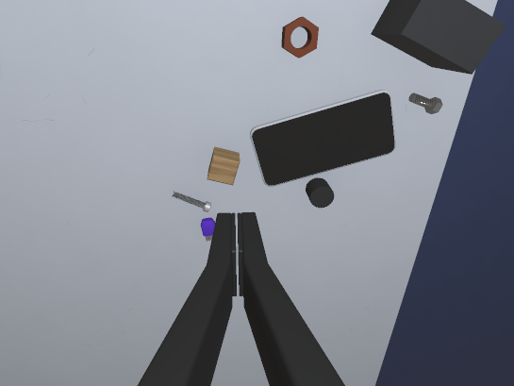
1. L/R offset to the cap from the tips? A rough figure will do.
Around 98 millimeters to the right.
2. Gripper-frame vertical error to the bolt at (x=426, y=103)? A rough figure will do.
Nudge it 4 millimeters up.
3. Does the end effector need a leftward or rightward shift to align with pixel (x=269, y=76)?
It's right for pixel (x=269, y=76).
4. How far must the jaws travel forward to reach the level of the bolt at (x=193, y=201)? A rough figure will do.
About 220 millimeters, forward only.
